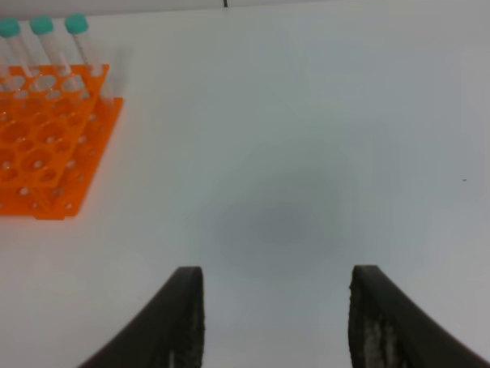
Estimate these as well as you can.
the teal-green cap at 76,23 left-right offset relative to the gripper - 164 mm left
the test tube at 42,27 gripper-relative location - 198 mm left; 20 mm up; 398 mm forward
the teal-green cap at 76,23 camera depth - 469 mm
wrist cam up-down from the gripper's centerline to the teal-green cap at 76,23 - 23 mm up
